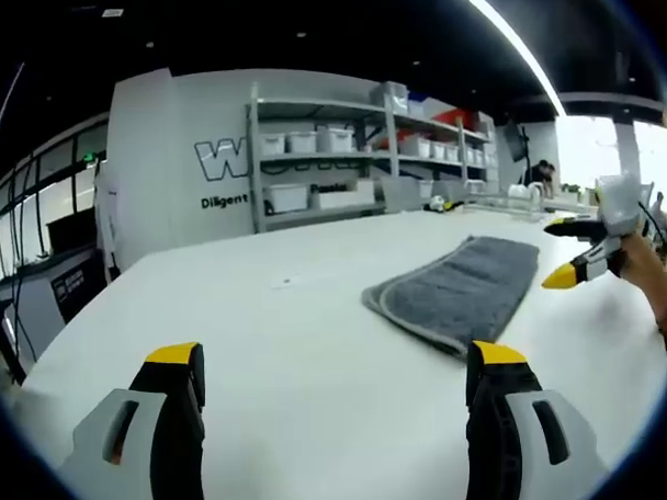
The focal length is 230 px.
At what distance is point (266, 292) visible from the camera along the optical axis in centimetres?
36.5

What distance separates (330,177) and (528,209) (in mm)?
2384

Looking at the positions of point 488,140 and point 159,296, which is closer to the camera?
point 159,296

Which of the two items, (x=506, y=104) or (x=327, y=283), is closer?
(x=327, y=283)

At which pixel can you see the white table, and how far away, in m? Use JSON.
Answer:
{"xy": [296, 344], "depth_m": 0.227}

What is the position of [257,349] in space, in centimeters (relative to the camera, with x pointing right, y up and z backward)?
(-8.0, -10.5, -22.1)

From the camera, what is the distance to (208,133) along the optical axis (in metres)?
2.081

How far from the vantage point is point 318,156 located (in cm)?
209.8

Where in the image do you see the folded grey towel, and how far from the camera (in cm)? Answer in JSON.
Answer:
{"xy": [455, 290], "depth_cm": 26.2}

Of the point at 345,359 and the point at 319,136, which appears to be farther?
the point at 319,136

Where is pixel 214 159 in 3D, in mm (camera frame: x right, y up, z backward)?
(-1309, 986, -2182)

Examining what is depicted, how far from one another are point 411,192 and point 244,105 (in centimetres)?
217.1

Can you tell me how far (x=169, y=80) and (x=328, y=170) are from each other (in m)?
2.389

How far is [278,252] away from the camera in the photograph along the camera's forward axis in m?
0.614

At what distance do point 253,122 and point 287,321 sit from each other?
1996mm

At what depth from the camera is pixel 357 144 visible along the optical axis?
295.7cm

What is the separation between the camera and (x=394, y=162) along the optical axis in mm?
2428

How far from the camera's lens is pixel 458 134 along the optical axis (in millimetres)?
3137

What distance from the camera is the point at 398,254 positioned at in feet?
1.666
